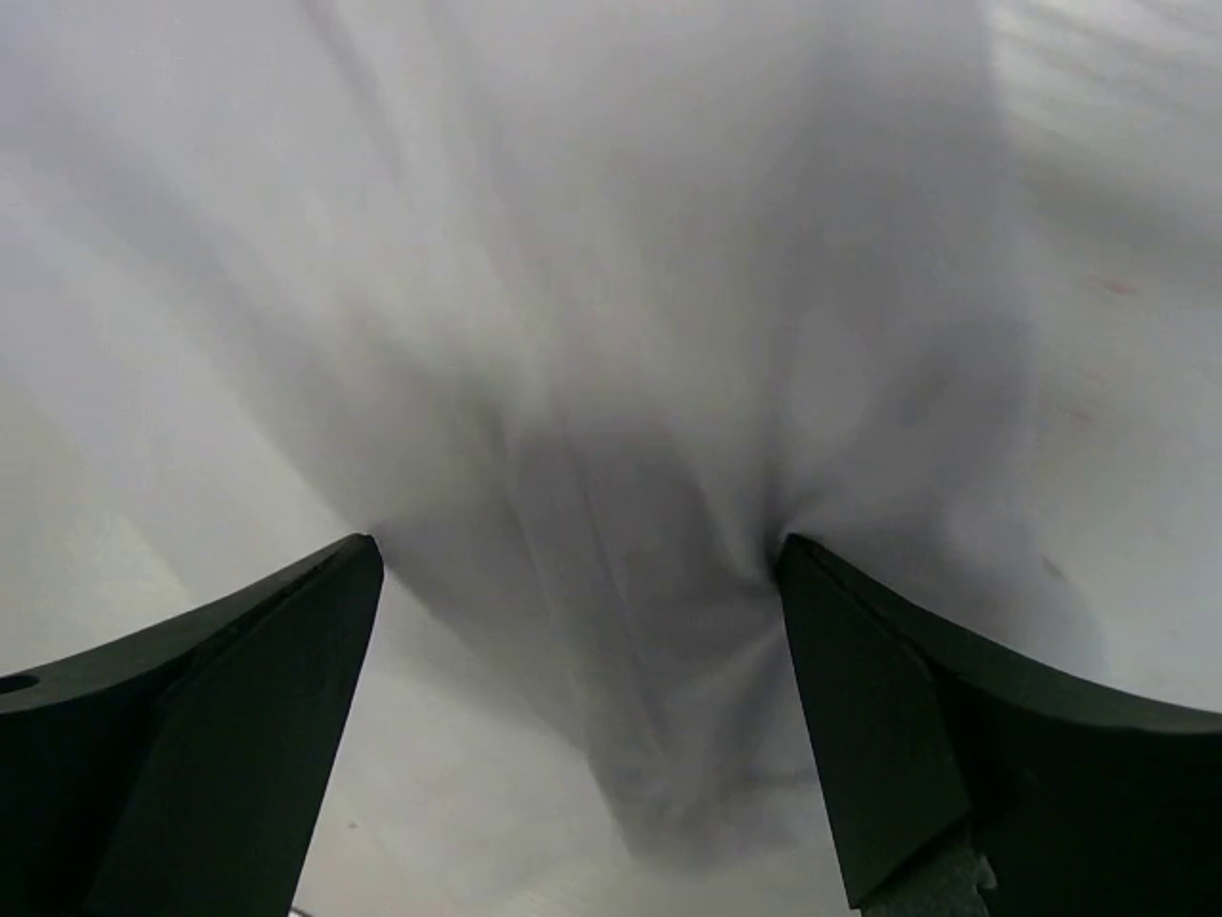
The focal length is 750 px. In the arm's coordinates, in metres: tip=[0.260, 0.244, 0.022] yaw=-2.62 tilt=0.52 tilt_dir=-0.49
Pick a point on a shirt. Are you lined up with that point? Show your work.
Shirt: pixel (631, 287)
Where the gripper would land: (587, 541)
Gap right in the picture ~ 0.007 m
Gap up in the picture ~ 0.051 m
Picture right, in the arm's axes = (cos(yaw), sin(yaw)) = (cos(-2.62), sin(-2.62)) = (-0.867, -0.498)
Picture up, in the arm's axes = (-sin(yaw), cos(yaw)) = (0.498, -0.867)
Move = gap right * picture right + gap up * picture up = 0.007 * (-0.867, -0.498) + 0.051 * (0.498, -0.867) = (0.019, -0.048) m
Target = tip + move = (0.260, 0.244) + (0.019, -0.048) = (0.279, 0.196) m
Distance to move = sqrt(0.019**2 + (-0.048)**2) = 0.052 m
Lined up (within 0.02 m)? 0.052 >= 0.02, so no
